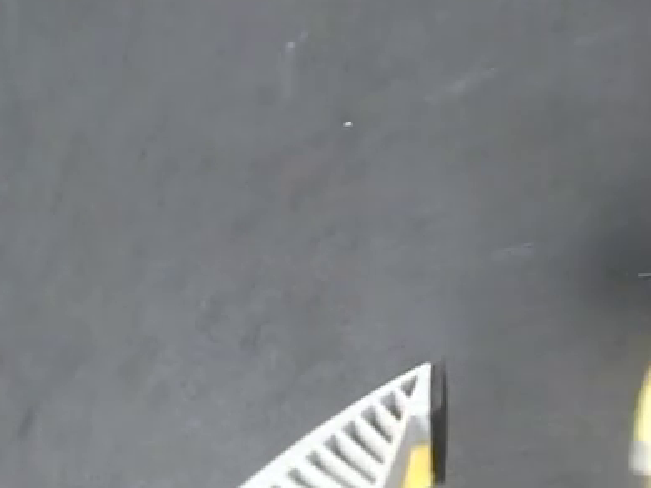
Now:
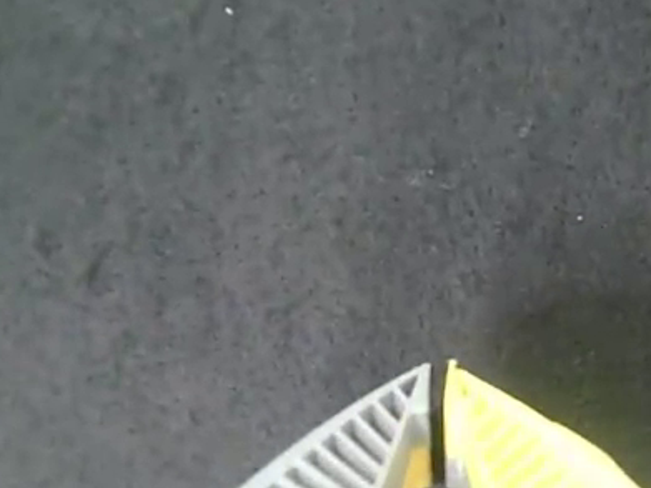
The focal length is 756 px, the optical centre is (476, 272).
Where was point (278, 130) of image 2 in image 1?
[392, 223]
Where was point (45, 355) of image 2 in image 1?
[213, 413]
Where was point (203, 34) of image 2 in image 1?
[327, 149]
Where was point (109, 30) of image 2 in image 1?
[251, 151]
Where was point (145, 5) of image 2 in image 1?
[279, 129]
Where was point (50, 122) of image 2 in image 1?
[208, 226]
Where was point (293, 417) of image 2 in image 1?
hidden
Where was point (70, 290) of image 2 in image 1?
[231, 360]
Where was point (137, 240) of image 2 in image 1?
[282, 317]
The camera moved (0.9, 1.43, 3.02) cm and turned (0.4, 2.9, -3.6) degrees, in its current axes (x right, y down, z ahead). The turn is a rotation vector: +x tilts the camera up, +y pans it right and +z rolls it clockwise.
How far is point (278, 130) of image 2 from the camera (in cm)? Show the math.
Match in image 1: (392, 223)
Lens distortion: small
Without the rotation = (392, 223) rotated by (-0.4, -2.9, 3.6) degrees = (356, 222)
Parallax in y = 222 - 130 = 92 px
Pixels from centre = 222 - 272 = -50 px
Depth = (focal length · move down - pixels from centre · move ahead) / parallax = (756 · 1.43 - (-50) · 3.02) / 92 = (1081.08 - (-151)) / 92 = 1232.08 / 92 = 13.4 cm
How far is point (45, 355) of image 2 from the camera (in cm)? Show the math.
Match in image 1: (213, 413)
Lens distortion: small
Without the rotation = (213, 413) rotated by (-0.4, -2.9, 3.6) degrees = (160, 403)
Parallax in x = 160 - 45 = 115 px
Pixels from centre = 160 - 476 = -316 px
Depth = (focal length · move right - pixels from centre · move ahead) / parallax = (756 · 0.9 - (-316) · 3.02) / 115 = (680.4 - (-954.32)) / 115 = 1634.72 / 115 = 14.2 cm
